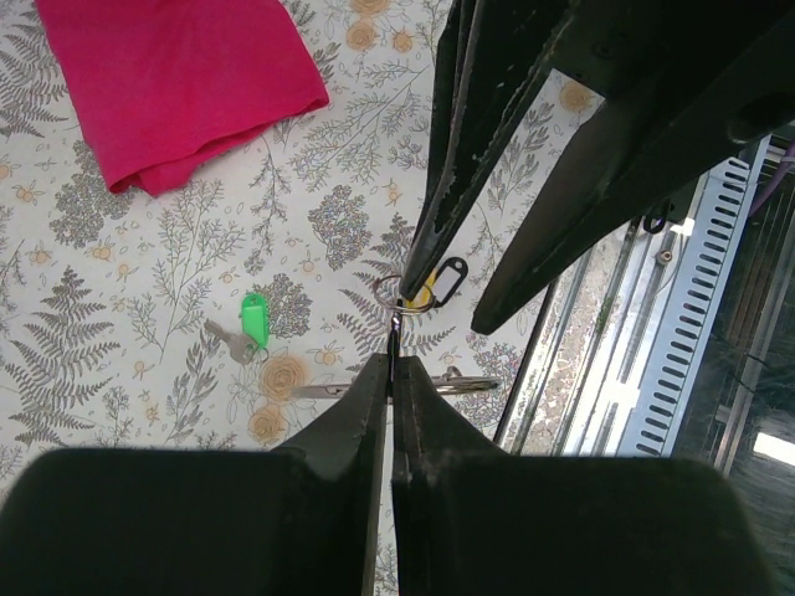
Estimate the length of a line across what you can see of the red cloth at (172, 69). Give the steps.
Actual size ≈ 20.9 cm
Edges: (75, 105), (293, 26)
Apparent size = √((293 - 75)² + (105 - 26)²) = 232 px
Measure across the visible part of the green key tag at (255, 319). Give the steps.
Actual size ≈ 4.0 cm
Edges: (255, 293), (255, 340)
Apparent size = 340 - 293 = 47 px
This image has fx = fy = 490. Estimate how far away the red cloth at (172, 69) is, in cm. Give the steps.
Distance from the camera = focal length · actual size / apparent size = 490 · 20.9 / 232 = 44.1 cm
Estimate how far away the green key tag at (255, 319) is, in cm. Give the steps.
Distance from the camera = focal length · actual size / apparent size = 490 · 4.0 / 47 = 41.7 cm
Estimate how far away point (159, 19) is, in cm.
43.4
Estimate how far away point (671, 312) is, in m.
0.396
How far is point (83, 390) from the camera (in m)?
0.414
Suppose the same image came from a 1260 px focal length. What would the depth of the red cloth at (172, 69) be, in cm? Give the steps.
Distance from the camera = focal length · actual size / apparent size = 1260 · 20.9 / 232 = 113.5 cm
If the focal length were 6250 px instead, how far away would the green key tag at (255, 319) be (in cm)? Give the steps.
Distance from the camera = focal length · actual size / apparent size = 6250 · 4.0 / 47 = 531.9 cm
